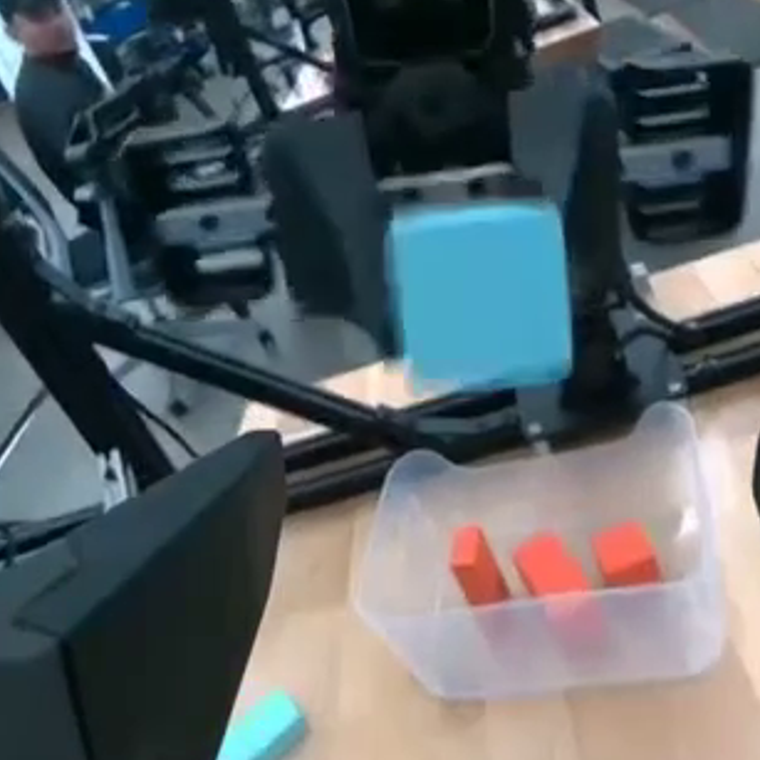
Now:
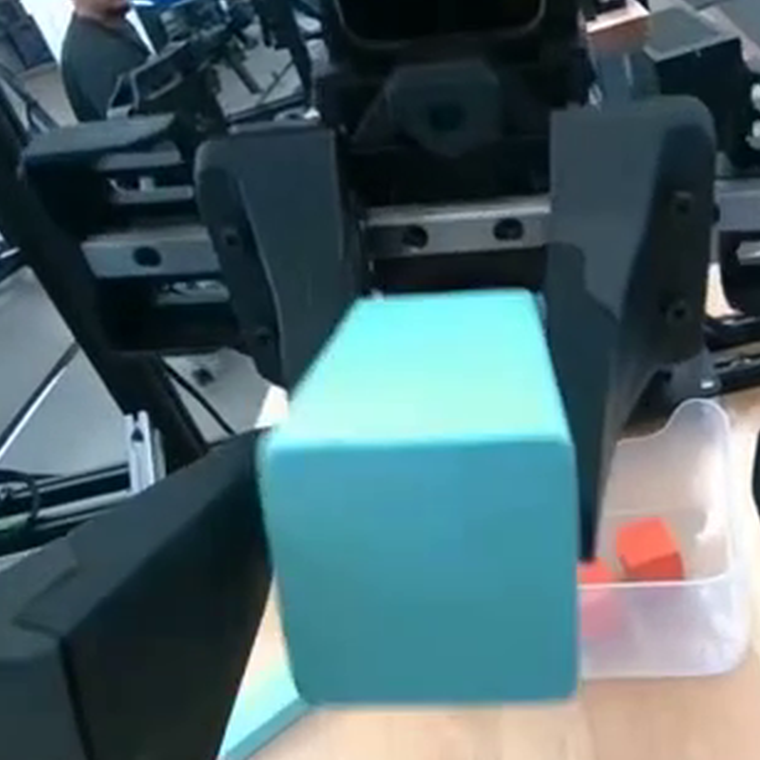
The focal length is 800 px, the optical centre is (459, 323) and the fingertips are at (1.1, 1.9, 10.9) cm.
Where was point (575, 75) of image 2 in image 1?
[517, 76]
